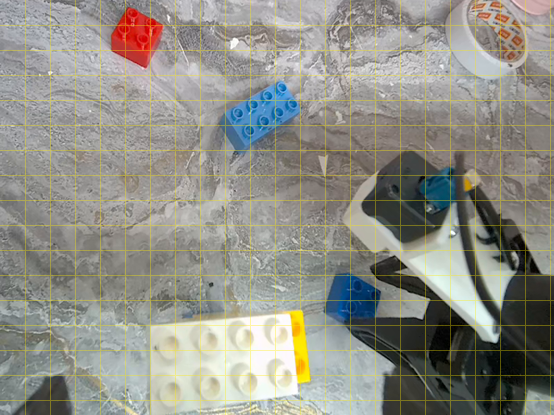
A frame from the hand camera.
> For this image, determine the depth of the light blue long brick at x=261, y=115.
31 centimetres
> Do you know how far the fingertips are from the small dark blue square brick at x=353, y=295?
21 centimetres
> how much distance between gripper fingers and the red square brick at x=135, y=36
27 centimetres
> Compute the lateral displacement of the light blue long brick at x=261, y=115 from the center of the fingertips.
right 3 centimetres
